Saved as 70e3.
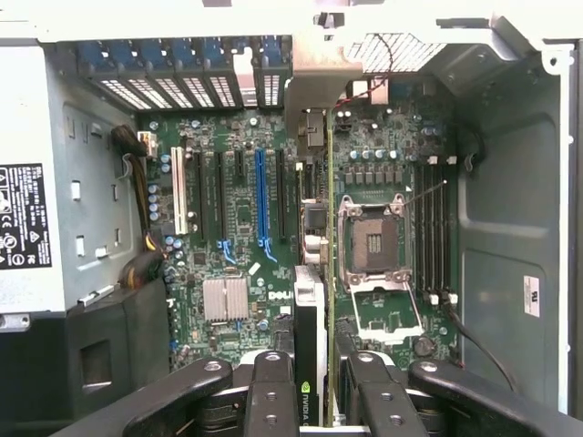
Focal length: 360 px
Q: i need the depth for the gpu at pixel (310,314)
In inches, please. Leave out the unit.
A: 4.9
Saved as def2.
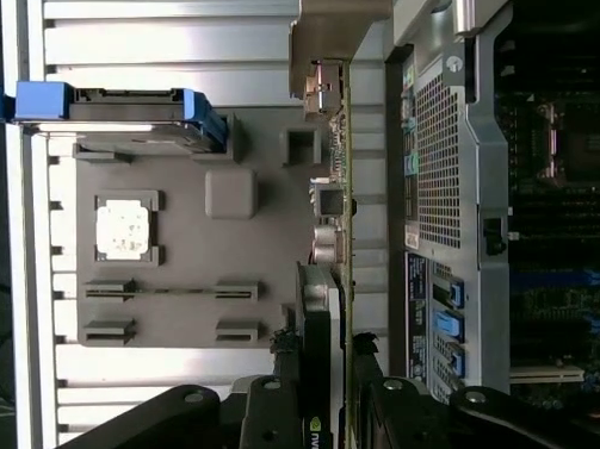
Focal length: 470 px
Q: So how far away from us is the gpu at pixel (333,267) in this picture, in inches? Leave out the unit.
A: 6.1
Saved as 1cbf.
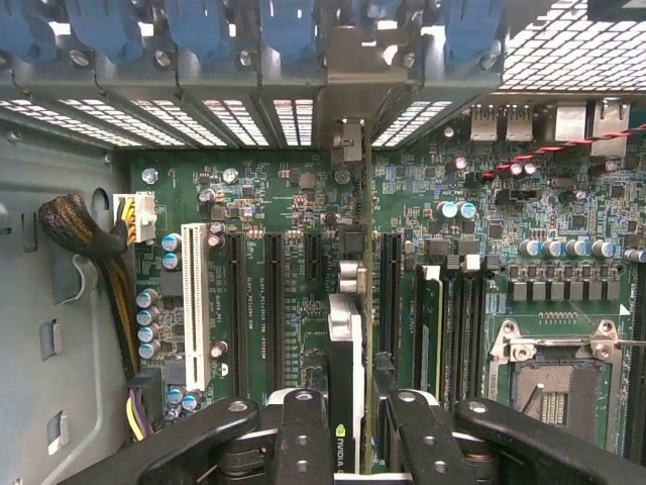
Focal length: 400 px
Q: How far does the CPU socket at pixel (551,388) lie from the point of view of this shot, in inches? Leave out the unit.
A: 8.7
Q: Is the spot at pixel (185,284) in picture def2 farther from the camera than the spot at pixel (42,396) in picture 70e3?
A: yes
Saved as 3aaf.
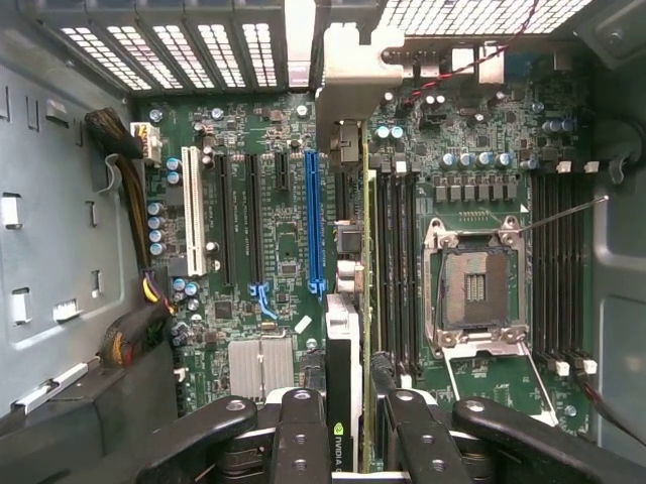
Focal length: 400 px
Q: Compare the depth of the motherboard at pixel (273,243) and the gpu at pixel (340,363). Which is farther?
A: motherboard
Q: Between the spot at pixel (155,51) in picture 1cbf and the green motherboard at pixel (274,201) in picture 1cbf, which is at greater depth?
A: green motherboard at pixel (274,201) in picture 1cbf
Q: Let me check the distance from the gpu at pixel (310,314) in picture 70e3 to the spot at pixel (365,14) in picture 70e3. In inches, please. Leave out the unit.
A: 7.5
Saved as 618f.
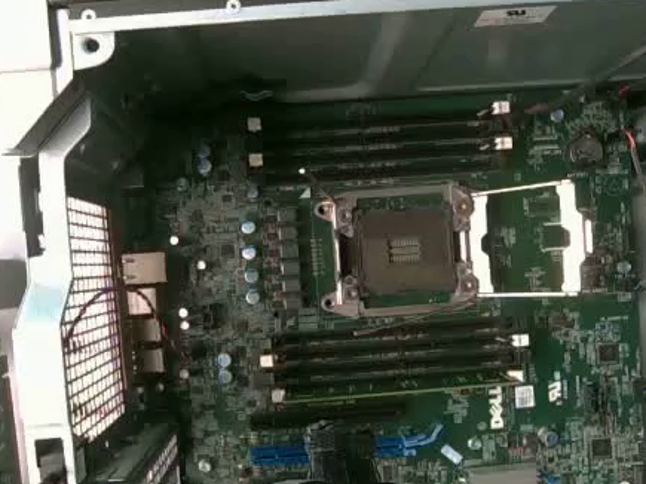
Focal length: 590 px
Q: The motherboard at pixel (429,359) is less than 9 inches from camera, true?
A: no
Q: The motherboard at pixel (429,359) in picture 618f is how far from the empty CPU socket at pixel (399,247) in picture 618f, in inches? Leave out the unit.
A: 2.8
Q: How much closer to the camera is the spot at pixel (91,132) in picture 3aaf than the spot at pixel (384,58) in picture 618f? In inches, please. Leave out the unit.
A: 3.0
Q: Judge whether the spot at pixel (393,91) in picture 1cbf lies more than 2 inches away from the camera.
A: yes
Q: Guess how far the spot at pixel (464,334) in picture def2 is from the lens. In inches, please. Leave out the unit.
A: 10.7
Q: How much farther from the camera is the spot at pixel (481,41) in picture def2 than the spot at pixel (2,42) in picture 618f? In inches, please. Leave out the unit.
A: 2.3
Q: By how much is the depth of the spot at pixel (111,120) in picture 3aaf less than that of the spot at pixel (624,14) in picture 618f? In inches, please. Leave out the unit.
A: 1.9
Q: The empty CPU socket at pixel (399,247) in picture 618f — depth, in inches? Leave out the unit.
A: 13.9
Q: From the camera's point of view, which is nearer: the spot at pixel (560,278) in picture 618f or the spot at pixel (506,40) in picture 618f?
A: spot at pixel (506,40) in picture 618f
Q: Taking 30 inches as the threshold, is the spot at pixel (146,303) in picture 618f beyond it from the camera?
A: no
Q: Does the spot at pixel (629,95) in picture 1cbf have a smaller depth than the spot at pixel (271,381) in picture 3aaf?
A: yes
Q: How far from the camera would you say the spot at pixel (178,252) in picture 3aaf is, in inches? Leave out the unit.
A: 10.9
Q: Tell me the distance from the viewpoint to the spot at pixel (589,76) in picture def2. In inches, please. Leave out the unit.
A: 15.5
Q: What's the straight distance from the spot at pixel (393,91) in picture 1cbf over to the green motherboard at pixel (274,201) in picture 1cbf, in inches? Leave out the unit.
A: 4.5
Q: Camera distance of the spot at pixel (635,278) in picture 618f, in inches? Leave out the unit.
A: 14.2
